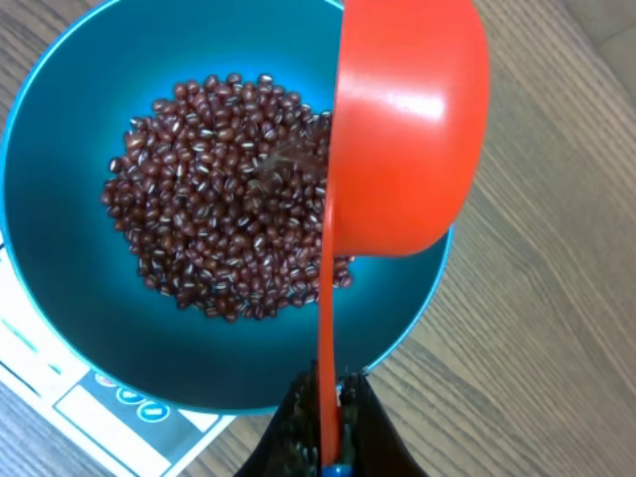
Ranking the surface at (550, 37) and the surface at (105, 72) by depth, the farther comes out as the surface at (550, 37).
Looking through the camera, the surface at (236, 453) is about 26 cm away.
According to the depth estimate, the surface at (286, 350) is 20 cm from the camera.
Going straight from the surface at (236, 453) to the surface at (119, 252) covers 14 cm.
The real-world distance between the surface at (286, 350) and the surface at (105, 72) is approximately 14 cm.
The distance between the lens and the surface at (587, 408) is 31 cm.
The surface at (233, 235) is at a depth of 20 cm.
